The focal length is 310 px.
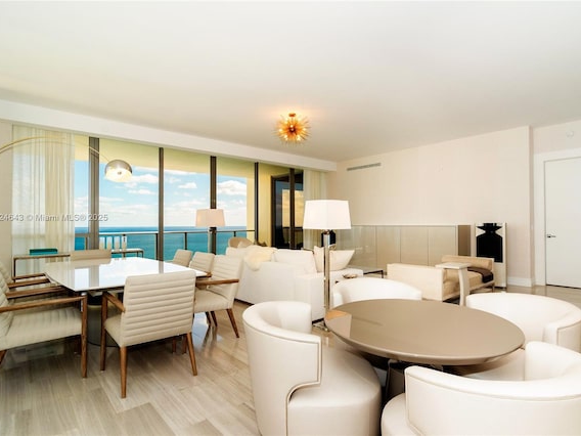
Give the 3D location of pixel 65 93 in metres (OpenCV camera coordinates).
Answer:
(-2.85, -1.59, 4.10)

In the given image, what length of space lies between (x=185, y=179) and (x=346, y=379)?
18.9 ft

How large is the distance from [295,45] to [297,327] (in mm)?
2484

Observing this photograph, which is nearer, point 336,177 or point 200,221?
point 200,221

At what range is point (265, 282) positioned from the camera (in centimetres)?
406

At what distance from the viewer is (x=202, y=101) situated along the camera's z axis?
14.1 feet

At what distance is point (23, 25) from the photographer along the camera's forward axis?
271 centimetres

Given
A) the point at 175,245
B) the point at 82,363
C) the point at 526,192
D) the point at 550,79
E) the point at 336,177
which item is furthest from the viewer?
the point at 336,177

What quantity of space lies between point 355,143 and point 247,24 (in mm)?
4340

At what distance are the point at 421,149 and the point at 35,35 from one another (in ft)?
21.2

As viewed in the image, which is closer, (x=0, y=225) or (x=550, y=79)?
(x=550, y=79)

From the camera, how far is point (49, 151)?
4999 mm

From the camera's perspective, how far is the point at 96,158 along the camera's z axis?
17.9ft

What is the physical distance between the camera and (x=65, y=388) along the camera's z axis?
2294 millimetres

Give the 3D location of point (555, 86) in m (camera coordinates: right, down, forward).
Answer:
(3.26, -1.61, 3.68)

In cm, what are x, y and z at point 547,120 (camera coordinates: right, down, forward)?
(422, -160, 492)

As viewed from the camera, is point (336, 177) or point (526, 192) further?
point (336, 177)

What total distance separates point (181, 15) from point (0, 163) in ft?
12.7

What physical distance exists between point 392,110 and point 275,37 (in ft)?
7.95

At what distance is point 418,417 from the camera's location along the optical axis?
1.02 m

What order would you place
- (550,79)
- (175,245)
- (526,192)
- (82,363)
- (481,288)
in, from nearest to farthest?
(82,363), (550,79), (481,288), (526,192), (175,245)

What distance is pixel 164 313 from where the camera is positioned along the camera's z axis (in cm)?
234

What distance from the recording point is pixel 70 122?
4.79 metres
